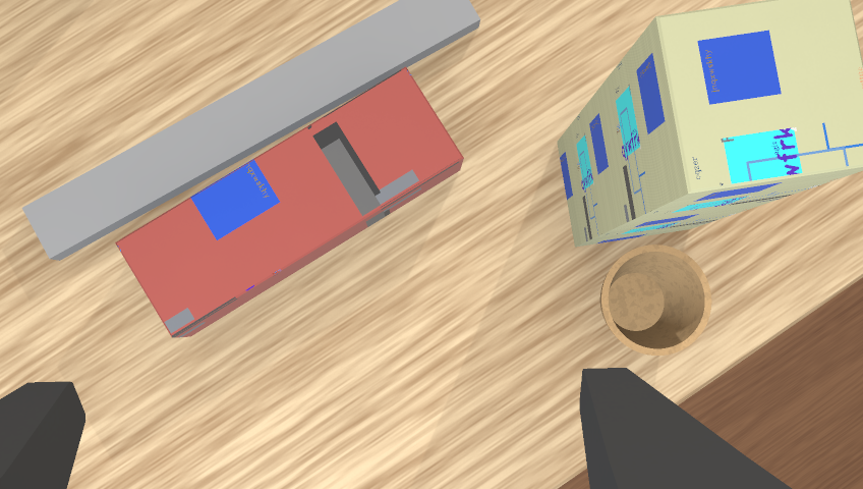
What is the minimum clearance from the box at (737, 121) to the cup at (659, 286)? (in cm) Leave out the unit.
0.6

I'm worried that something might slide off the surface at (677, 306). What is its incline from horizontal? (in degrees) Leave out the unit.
78

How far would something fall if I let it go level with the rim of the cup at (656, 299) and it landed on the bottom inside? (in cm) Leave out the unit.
3.6

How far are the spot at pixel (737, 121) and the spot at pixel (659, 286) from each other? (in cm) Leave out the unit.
17.8

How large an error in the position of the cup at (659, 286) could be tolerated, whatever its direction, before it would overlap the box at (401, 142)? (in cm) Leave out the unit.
8.1

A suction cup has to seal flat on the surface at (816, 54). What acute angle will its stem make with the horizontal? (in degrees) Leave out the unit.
90

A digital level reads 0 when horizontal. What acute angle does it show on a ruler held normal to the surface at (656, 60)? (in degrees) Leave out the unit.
0

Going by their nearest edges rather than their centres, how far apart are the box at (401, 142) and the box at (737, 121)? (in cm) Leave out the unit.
4.9

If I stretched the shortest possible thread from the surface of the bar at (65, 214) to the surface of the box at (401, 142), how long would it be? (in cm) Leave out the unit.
0.8

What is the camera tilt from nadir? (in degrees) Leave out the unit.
5

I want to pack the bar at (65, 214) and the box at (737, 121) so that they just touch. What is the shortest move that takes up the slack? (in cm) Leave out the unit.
6.8

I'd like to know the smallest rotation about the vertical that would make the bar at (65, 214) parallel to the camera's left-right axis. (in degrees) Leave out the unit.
30

